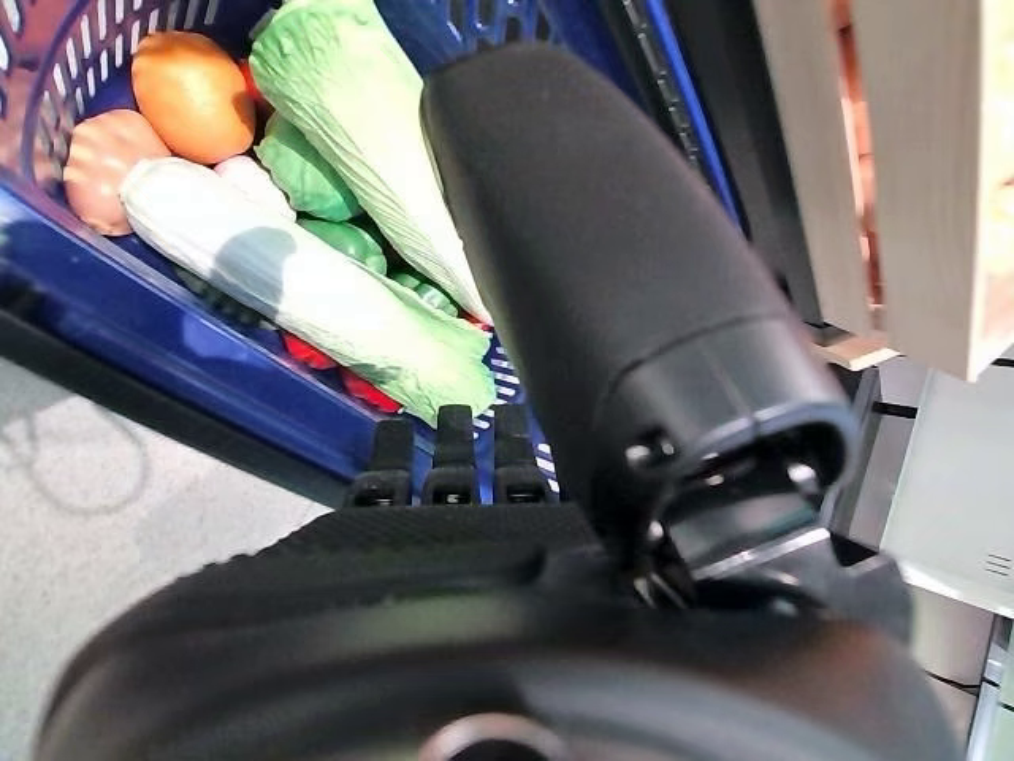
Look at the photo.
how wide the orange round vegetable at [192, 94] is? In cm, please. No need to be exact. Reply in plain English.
Something like 7 cm.
